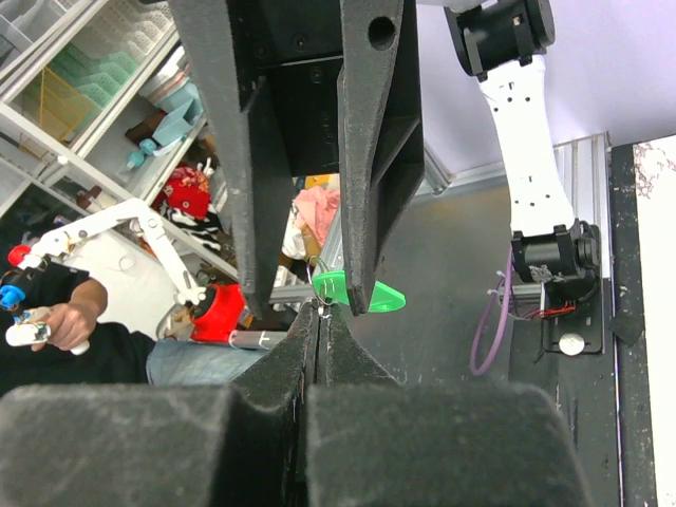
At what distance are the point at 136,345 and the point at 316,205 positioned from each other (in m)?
1.249

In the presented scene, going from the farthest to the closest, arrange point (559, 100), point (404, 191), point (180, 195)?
point (180, 195)
point (559, 100)
point (404, 191)

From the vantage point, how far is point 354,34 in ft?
0.380

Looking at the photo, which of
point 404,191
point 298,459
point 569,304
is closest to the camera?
point 298,459

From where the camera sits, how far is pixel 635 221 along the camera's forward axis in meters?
0.583

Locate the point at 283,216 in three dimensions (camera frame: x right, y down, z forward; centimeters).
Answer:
(-2.1, -1.5, 15.4)

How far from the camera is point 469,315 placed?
65.4 centimetres

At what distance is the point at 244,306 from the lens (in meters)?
1.016

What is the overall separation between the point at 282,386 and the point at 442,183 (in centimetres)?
81.9

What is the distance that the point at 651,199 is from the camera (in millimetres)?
580

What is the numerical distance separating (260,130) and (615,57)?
653mm

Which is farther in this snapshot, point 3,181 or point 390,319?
point 3,181

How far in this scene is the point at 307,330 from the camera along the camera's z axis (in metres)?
0.115

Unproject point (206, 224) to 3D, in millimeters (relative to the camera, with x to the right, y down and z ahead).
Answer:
(-645, -151, 1989)

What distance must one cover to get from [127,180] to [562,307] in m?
2.149

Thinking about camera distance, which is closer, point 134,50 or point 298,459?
point 298,459

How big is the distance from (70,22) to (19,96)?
1.270 ft

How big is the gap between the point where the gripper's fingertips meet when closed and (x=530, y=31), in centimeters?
40.8

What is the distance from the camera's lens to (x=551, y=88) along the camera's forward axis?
2.137ft

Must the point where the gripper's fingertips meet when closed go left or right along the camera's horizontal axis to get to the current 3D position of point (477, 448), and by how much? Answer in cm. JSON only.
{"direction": "right", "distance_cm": 1.6}

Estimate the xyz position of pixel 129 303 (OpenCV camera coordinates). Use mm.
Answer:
(-1090, 246, 2124)

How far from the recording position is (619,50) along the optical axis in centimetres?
57.1

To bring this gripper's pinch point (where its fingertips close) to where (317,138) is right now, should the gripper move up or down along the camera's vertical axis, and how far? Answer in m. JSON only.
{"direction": "up", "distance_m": 0.068}

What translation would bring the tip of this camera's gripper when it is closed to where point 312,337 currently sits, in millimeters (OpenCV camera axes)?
(-2, 2, -39)

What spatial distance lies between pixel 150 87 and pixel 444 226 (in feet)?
6.022

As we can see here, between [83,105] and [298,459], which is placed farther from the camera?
[83,105]

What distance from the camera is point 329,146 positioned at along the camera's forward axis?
17.3 cm
